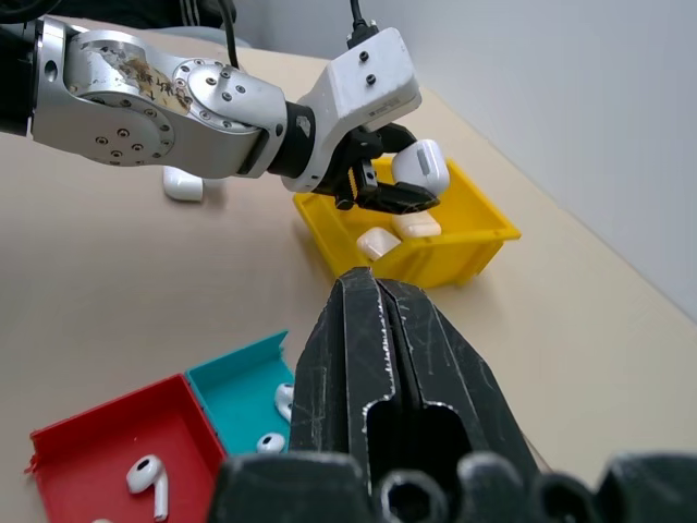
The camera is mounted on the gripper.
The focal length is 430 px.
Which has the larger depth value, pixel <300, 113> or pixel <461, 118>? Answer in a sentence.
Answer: Pixel <461, 118> lies farther out.
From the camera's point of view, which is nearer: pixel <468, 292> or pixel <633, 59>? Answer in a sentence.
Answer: That would be pixel <468, 292>.
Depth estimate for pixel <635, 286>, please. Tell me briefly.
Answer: Close to 0.563 m.
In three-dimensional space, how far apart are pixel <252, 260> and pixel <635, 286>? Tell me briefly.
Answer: Just about 0.502 m.
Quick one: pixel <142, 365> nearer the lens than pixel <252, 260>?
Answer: Yep
